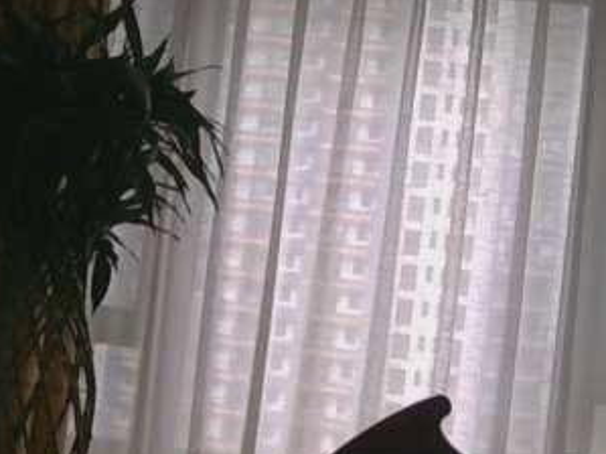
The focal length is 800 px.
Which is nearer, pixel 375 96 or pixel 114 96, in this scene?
pixel 114 96

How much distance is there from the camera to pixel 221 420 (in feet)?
8.053

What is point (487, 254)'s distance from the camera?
244.8 cm

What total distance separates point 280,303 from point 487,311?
25.13 inches

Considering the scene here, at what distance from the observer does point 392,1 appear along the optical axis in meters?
2.592

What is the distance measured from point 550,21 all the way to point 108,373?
178.0 centimetres

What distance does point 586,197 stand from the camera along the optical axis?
8.027ft

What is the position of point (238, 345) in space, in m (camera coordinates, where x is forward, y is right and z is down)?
(2.485, -0.199, 0.372)

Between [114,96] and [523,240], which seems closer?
[114,96]

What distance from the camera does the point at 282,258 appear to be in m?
2.509

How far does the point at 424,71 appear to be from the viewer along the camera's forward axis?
100.35 inches

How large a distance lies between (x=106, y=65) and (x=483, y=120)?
1259 mm

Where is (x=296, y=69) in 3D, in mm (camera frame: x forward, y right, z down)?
(2594, -15, -494)

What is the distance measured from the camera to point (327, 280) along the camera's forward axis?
97.79 inches

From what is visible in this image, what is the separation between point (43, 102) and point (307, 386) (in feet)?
3.841

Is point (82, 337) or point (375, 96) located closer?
point (82, 337)

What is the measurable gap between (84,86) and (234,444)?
1224mm

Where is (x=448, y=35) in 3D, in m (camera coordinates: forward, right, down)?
(2.558, 0.463, -0.599)

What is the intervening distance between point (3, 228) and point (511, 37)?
5.339 ft

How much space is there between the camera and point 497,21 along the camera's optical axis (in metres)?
2.550

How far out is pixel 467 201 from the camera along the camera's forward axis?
247.8cm
